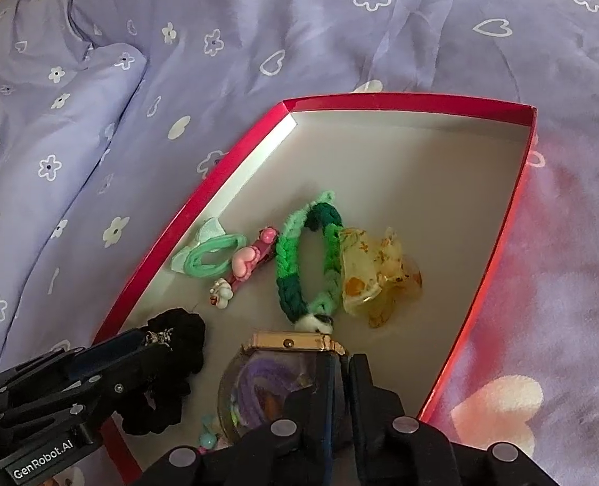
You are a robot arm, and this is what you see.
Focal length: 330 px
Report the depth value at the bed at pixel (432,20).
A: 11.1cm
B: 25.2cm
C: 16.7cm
B
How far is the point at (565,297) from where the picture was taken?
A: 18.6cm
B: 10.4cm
B
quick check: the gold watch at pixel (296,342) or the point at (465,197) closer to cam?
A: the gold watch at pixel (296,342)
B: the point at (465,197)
A
